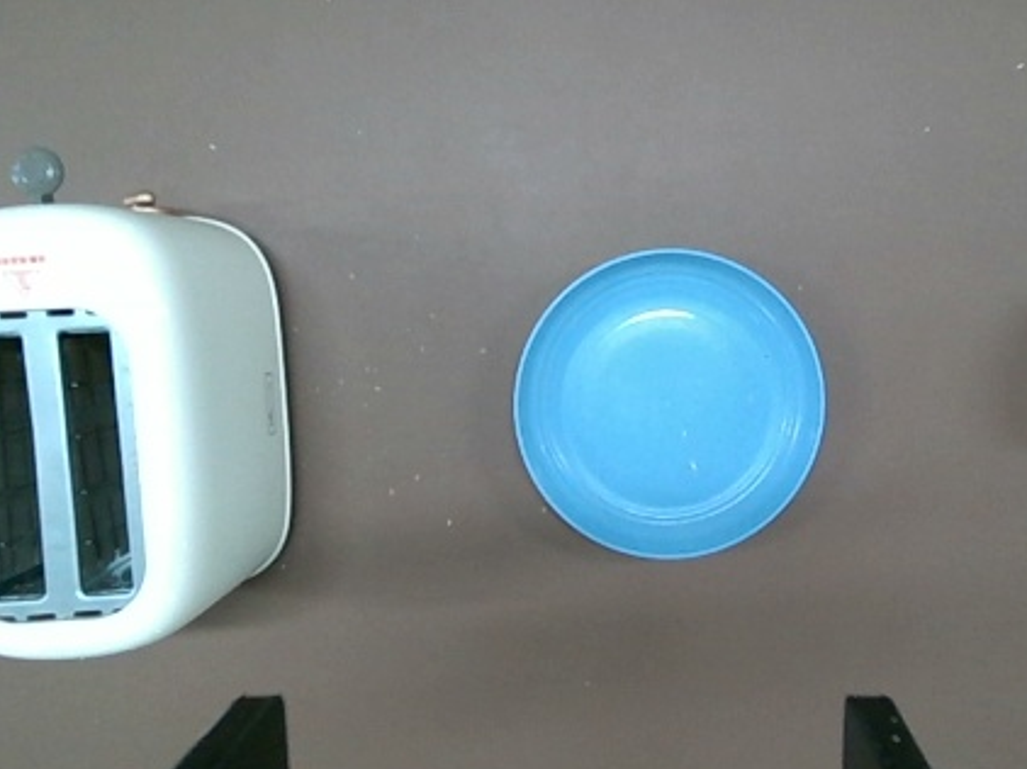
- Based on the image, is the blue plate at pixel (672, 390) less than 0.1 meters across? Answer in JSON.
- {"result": false}
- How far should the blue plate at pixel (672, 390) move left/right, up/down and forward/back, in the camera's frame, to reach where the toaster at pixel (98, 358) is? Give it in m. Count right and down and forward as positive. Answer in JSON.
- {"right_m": -0.297, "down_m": -0.021, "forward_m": -0.145}
